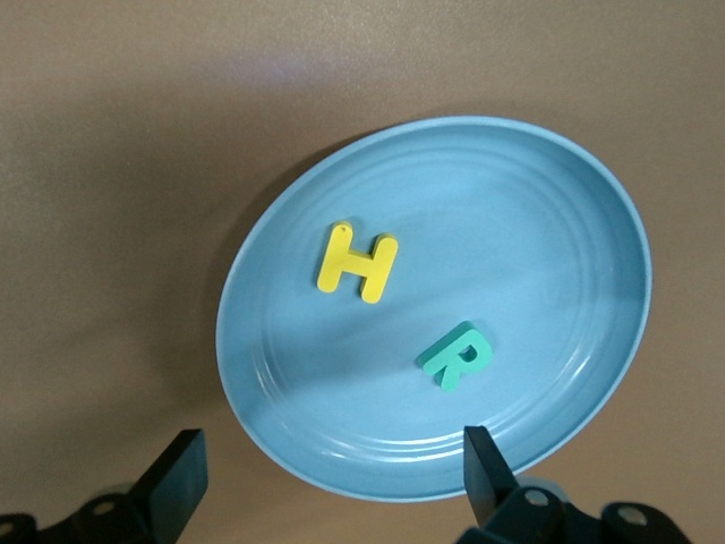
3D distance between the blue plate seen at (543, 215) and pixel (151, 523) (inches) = 7.3
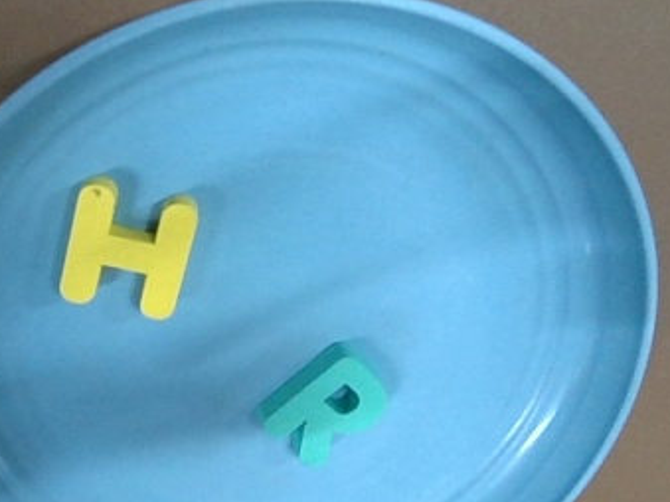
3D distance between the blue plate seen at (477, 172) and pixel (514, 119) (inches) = 0.7
